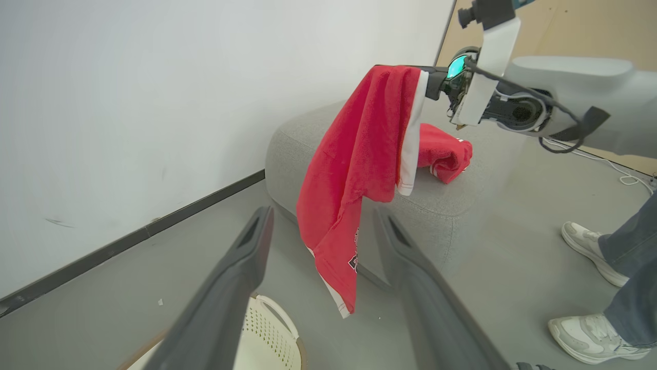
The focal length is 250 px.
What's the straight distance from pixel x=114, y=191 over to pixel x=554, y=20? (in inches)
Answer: approx 80.1 in
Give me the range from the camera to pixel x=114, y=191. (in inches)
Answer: About 24.1 in from the camera.
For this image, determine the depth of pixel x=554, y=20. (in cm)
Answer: It's about 124.3 cm away.
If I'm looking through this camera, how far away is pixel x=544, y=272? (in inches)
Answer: Maybe 31.7 in.
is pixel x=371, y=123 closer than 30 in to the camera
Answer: yes
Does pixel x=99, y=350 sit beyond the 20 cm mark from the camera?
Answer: yes
